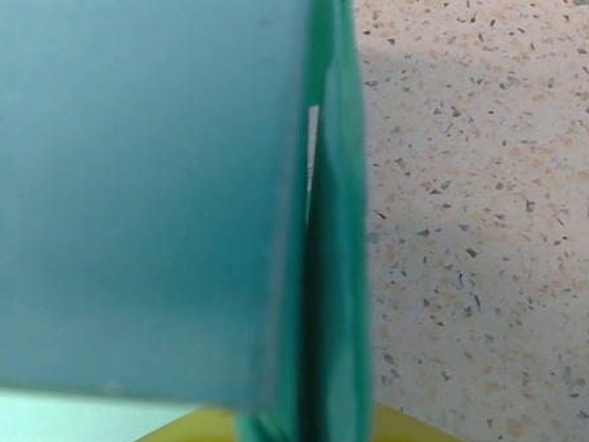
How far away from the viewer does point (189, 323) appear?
0.077 meters

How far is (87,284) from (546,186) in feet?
0.419

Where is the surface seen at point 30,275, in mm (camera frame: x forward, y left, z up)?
(79, 41, -8)

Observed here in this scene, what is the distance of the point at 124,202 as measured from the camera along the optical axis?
0.085 metres

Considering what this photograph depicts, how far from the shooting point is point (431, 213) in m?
0.145

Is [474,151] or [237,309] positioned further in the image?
[474,151]

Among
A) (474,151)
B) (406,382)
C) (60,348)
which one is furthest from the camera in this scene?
(474,151)

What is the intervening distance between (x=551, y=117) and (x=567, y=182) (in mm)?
22

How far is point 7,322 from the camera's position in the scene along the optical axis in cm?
7.6

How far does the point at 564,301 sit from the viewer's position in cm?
13.6

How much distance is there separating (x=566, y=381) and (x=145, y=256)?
10.9 centimetres

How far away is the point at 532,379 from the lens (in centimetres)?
12.9

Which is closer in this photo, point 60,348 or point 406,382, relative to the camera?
point 60,348

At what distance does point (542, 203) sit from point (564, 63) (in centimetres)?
5.2

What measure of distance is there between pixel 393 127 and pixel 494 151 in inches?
1.20

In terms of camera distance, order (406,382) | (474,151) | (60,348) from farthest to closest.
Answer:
(474,151) > (406,382) > (60,348)

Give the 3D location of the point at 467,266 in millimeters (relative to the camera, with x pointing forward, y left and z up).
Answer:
(139, -47, -12)

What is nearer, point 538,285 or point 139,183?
point 139,183

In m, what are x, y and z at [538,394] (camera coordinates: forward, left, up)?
(0.128, -0.061, -0.043)

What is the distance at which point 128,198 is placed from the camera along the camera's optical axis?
0.086 m

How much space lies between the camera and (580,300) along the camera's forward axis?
13.7cm

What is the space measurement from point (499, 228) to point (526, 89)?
4.9 centimetres

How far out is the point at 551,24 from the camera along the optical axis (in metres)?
0.171
